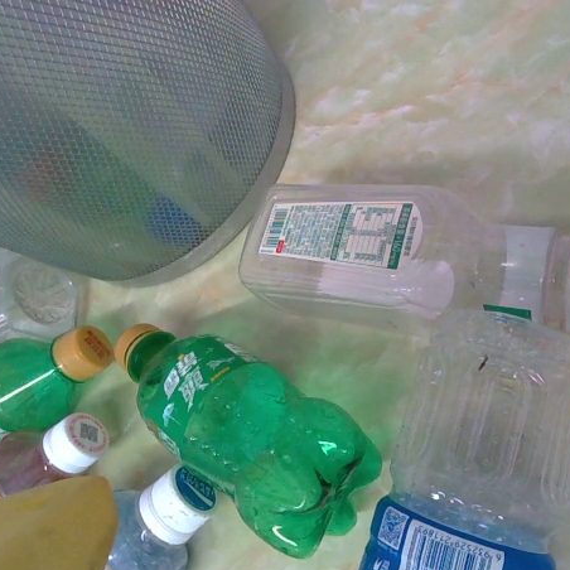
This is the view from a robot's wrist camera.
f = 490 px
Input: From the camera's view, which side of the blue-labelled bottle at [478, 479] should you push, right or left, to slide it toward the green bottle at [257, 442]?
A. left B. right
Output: B
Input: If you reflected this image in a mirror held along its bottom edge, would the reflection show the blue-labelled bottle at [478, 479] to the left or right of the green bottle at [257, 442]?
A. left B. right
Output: B
